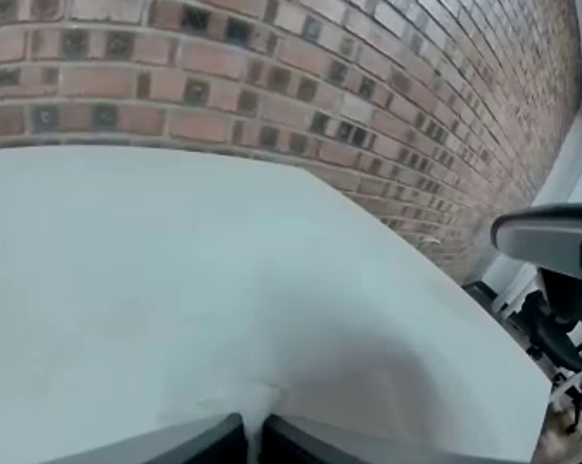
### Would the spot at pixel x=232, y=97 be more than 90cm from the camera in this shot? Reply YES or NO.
NO

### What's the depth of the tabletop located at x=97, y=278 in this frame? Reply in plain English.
The camera is 14.0cm from the tabletop located at x=97, y=278.

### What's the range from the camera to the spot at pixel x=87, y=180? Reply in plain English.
Close to 25.4cm.

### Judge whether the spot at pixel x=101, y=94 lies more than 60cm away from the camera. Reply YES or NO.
NO

